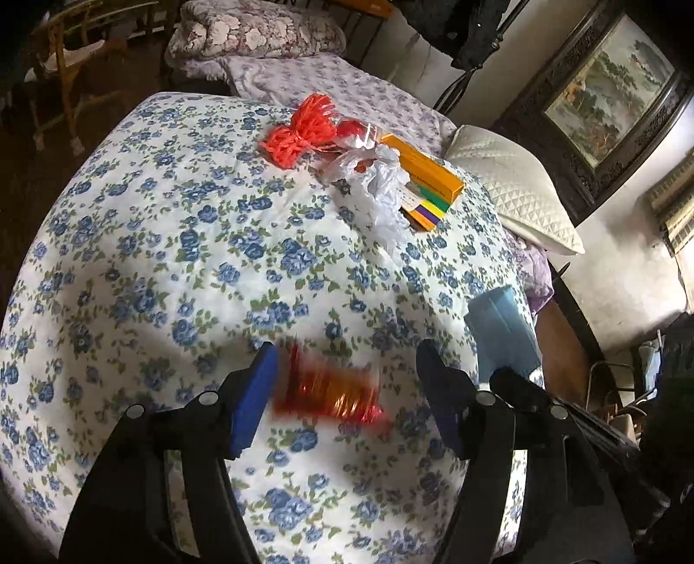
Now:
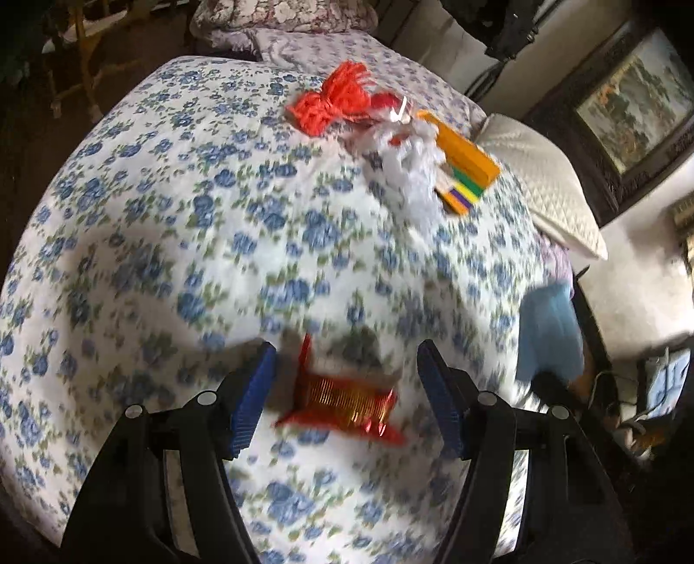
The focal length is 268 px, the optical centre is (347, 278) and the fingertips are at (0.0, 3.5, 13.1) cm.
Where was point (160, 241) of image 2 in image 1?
[153, 274]
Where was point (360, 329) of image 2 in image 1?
[338, 344]
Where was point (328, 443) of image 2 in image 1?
[318, 447]
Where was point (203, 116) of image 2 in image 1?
[183, 154]
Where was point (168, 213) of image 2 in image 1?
[158, 249]
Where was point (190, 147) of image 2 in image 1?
[173, 185]
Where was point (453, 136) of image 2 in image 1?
[417, 156]
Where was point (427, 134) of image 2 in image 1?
[389, 158]
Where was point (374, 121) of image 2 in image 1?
[341, 149]
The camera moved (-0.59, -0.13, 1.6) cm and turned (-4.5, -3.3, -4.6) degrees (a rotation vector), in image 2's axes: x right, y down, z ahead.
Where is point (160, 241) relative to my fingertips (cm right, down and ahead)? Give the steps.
Match in image 1: (153, 274)
Lens distortion: too large to triangulate
Estimated depth ≈ 12.2 cm
Right of the camera ≈ -10.5 cm
Down from the camera ≈ -2.1 cm
Offset = (right, down, depth) - fingertips = (-10.5, -2.1, 12.2) - (0.0, 3.5, 13.1) = (-10.5, -5.6, -0.9) cm
If I closed now, would that point be between the fingertips? no
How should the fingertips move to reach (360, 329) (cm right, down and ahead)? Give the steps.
Match in image 1: (338, 344)
Lens distortion: small
Without the rotation = (338, 344) rotated by (4.5, 3.3, 4.6) degrees = (349, 322)
Disparity in x = 349 - 360 = -11 px
Pixels from centre = 349 - 347 = 2 px
Depth = (focal length · move right - pixels from centre · move ahead) / disparity = (268 · (-0.59) - 2 · 1.6) / (-11) = (-158.12 - 3.2) / (-11) = -161.32 / (-11) = 14.7 cm
Right of the camera = (x - centre x) · depth / focal length = (360 - 347) · 14.7 / 268 = 0.7 cm
Down from the camera = (y - centre y) · depth / focal length = (329 - 278) · 14.7 / 268 = 2.8 cm
Offset = (right, down, depth) - fingertips = (0.7, 2.8, 14.7) - (0.0, 3.5, 13.1) = (0.7, -0.7, 1.6) cm
If I closed now, would that point be between the fingertips? no
